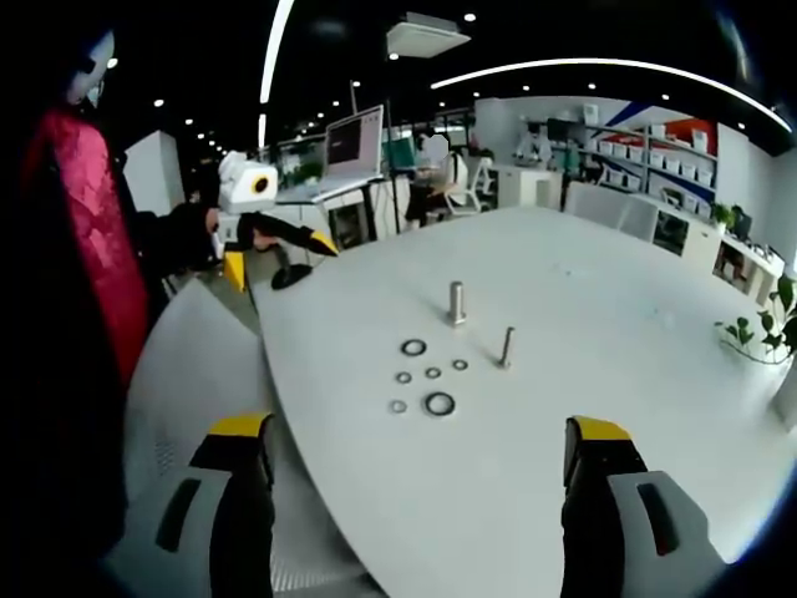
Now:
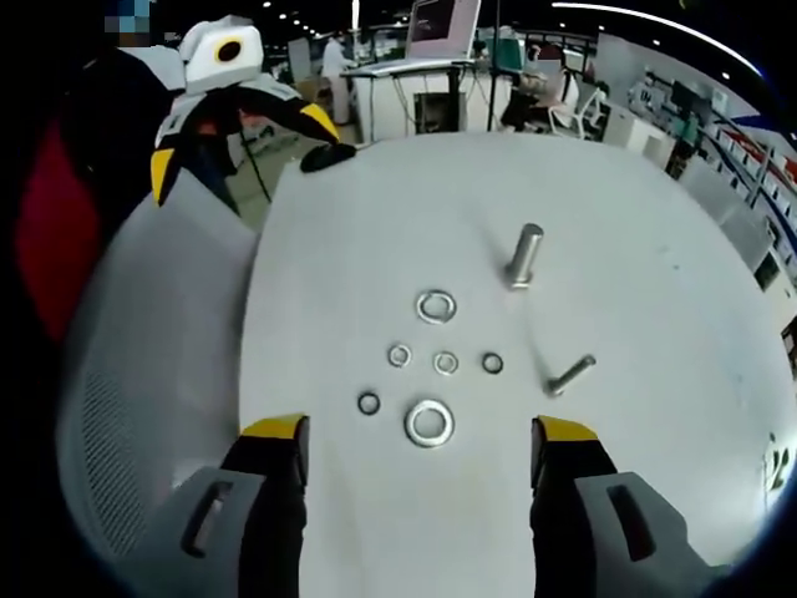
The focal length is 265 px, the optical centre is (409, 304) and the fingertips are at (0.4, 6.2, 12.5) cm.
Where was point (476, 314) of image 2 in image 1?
[439, 344]
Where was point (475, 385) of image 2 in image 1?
[456, 378]
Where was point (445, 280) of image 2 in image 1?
[411, 333]
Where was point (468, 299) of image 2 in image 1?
[431, 338]
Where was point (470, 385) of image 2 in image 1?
[453, 379]
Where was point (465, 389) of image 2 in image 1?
[451, 381]
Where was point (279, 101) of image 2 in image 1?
[292, 228]
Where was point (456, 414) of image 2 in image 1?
[453, 395]
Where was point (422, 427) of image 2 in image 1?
[436, 407]
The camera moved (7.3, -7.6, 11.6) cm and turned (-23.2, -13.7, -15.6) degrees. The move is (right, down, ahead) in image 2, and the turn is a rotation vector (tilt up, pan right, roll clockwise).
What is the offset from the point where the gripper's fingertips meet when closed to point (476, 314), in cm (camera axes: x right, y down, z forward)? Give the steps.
In image 1: (439, 344)
Lens distortion: small
Corrected for the turn = (439, 344) rotated by (23.2, 13.7, 15.6) degrees = (510, 251)
Parallax in y = 251 - 314 = -63 px
Pixels from centre = 251 - 304 = -53 px
Depth = (focal length * move down - pixels from centre * move ahead) / parallax = (265 * (-7.6) - (-53) * 11.6) / (-63) = (-2014 - (-614.8)) / (-63) = -1399.2 / (-63) = 22.2 cm
Right of the camera ≈ 5.8 cm
Down from the camera ≈ 0.9 cm
Offset = (right, down, depth) - fingertips = (5.8, 0.9, 22.2) - (0.4, 6.2, 12.5) = (5.4, -5.3, 9.7) cm
Between the fingers? no
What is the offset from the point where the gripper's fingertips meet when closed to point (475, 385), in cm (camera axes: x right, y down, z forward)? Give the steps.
In image 1: (456, 378)
Lens distortion: small
Corrected for the turn = (456, 378) rotated by (23.2, 13.7, 15.6) degrees = (514, 290)
Parallax in y = 290 - 385 = -95 px
Pixels from centre = 290 - 304 = -14 px
Depth = (focal length * move down - pixels from centre * move ahead) / parallax = (265 * (-7.6) - (-14) * 11.6) / (-95) = (-2014 - (-162.4)) / (-95) = -1851.6 / (-95) = 19.5 cm
Right of the camera ≈ 5.1 cm
Down from the camera ≈ 6.3 cm
Offset = (right, down, depth) - fingertips = (5.1, 6.3, 19.5) - (0.4, 6.2, 12.5) = (4.7, 0.1, 7.0) cm
Between the fingers? no
